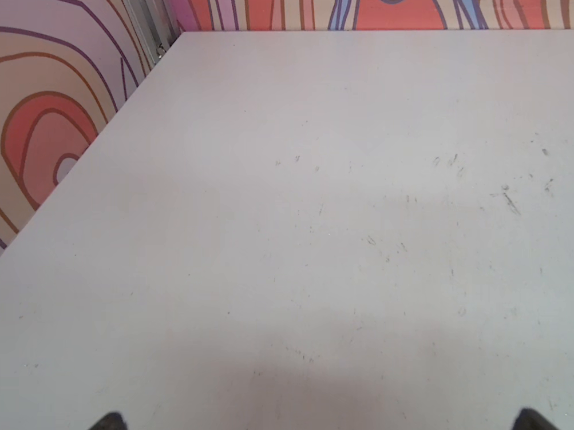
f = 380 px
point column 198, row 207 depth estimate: 10.2 inches
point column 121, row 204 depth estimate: 10.7 inches
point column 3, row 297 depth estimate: 9.3 inches
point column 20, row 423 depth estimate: 7.3 inches
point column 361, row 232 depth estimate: 8.8 inches
